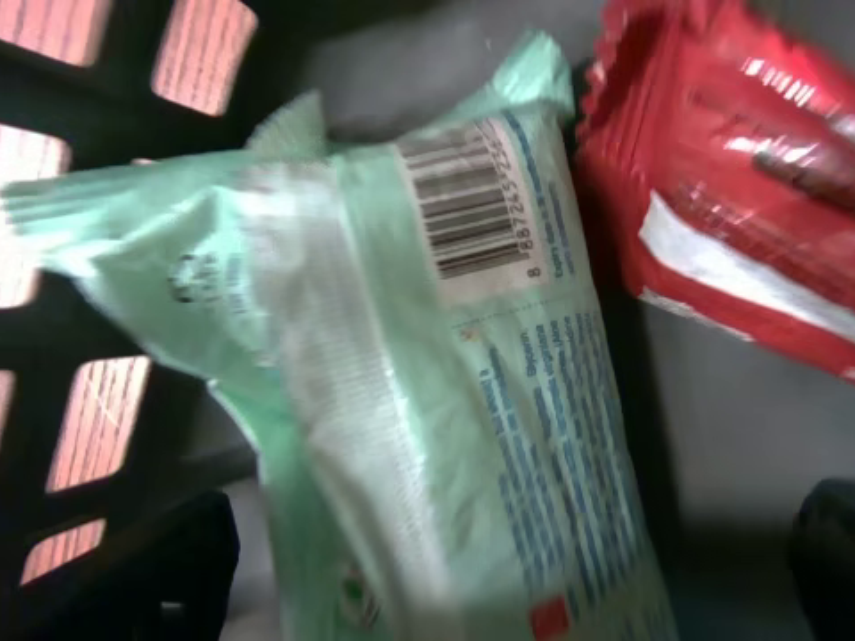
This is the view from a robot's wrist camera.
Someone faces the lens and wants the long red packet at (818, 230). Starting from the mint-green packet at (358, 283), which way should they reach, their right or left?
Left.
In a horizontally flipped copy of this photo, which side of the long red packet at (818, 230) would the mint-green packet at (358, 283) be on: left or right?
Right.
